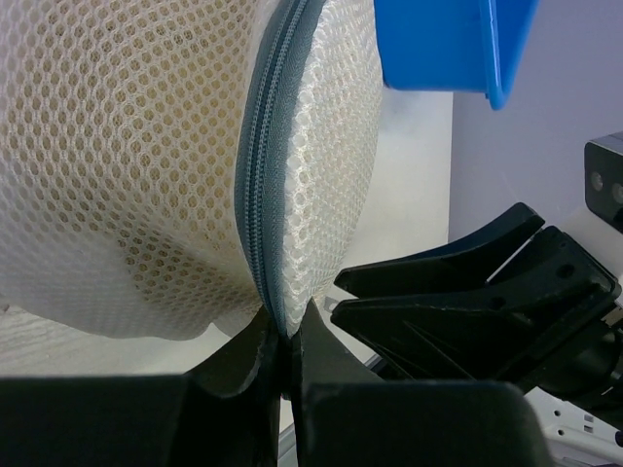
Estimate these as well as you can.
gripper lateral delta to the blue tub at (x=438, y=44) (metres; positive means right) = 0.127
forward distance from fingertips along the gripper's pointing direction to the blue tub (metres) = 0.299
